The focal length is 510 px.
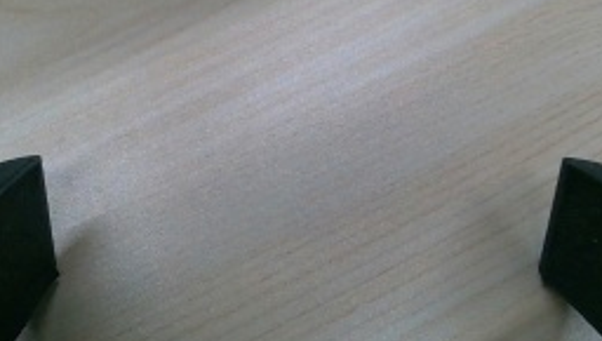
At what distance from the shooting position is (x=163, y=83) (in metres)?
0.149

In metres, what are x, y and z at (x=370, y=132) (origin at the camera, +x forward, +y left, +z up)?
(0.148, -0.019, 0.011)

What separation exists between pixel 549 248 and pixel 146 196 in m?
0.094

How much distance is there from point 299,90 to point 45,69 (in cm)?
7.8

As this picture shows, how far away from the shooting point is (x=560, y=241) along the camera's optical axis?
10.1 cm

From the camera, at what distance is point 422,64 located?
159mm

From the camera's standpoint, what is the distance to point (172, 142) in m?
0.141

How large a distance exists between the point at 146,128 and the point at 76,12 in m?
0.051

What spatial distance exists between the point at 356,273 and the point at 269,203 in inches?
1.12

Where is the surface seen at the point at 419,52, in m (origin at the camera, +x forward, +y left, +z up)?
(0.161, -0.036, 0.036)

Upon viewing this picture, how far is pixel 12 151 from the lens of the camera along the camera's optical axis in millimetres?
137

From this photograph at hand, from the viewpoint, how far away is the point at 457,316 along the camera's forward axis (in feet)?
0.424

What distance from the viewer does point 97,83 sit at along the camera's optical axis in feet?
0.482

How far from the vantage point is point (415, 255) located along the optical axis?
13.4cm

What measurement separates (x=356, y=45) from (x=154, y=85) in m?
0.063

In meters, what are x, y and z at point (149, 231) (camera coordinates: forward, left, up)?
(0.130, 0.040, -0.016)

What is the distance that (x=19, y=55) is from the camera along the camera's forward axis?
0.489 feet

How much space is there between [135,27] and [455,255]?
115mm
